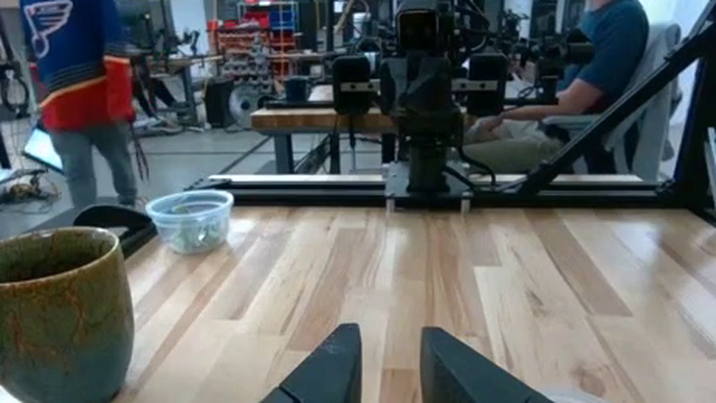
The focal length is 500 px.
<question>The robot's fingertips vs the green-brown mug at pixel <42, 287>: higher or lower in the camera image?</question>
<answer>lower</answer>
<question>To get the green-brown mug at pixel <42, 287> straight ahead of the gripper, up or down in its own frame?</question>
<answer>down</answer>
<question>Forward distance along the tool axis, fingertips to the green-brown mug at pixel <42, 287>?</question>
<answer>170 mm</answer>
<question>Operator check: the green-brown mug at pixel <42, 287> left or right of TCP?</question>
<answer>left</answer>
